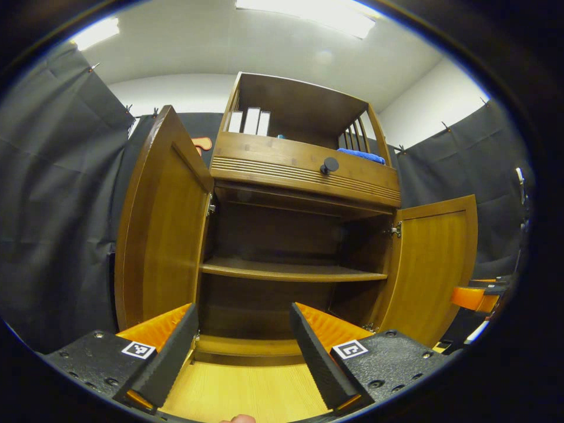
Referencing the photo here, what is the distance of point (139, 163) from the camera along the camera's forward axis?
0.412 feet

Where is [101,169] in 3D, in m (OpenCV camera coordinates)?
(-0.955, -0.278, 0.639)

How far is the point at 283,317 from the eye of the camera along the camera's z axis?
2.374ft

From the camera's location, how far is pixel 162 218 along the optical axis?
181 mm

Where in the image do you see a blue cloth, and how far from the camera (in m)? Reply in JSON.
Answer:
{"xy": [361, 154], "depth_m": 0.554}

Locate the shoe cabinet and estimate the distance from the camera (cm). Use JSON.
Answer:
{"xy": [282, 235], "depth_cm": 79.0}

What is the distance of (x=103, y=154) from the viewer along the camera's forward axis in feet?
2.109

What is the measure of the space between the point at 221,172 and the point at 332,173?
28.1 cm

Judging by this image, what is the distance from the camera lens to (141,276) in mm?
133

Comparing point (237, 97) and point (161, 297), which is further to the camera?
point (237, 97)

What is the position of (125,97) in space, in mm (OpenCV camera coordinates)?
(-1722, -1594, 1221)

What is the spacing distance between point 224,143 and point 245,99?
474 mm

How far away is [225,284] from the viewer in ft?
2.217

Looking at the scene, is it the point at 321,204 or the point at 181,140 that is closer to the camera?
the point at 181,140

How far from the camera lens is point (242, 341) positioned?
1.651 ft

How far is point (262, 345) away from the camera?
0.480m

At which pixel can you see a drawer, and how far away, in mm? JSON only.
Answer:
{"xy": [305, 167], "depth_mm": 461}

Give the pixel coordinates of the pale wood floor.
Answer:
[247,393]

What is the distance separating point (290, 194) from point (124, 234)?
1.245ft

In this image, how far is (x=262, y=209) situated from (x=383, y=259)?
1.699 feet

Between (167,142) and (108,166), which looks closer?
(167,142)

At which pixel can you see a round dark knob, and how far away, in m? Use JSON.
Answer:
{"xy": [329, 165], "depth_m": 0.433}
